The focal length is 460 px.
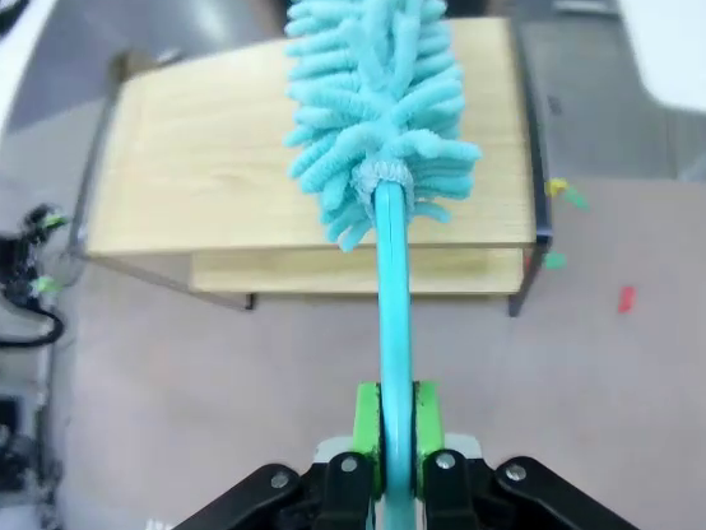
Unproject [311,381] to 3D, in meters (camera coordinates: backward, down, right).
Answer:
(-0.658, 0.171, -0.061)

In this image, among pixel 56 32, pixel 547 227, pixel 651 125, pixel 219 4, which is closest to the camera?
pixel 547 227

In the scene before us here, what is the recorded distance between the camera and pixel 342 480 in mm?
97

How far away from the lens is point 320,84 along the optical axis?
149mm

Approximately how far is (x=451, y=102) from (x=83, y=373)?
884mm

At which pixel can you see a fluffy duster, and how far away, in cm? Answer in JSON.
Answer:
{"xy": [371, 73], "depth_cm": 14.4}

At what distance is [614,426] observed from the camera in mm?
529

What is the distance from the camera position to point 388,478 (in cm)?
12.4

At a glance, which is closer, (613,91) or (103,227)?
(103,227)

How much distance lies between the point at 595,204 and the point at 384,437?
60.5 centimetres

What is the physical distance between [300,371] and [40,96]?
3.06 meters

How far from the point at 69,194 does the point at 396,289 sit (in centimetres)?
252.0

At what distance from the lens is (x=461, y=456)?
0.10 metres

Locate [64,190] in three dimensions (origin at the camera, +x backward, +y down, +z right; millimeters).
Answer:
(-2123, -407, -1560)

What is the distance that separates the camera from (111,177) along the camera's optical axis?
40.3 cm

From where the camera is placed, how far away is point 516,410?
1.878ft

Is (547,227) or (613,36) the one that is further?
(613,36)

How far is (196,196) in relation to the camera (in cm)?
36.5
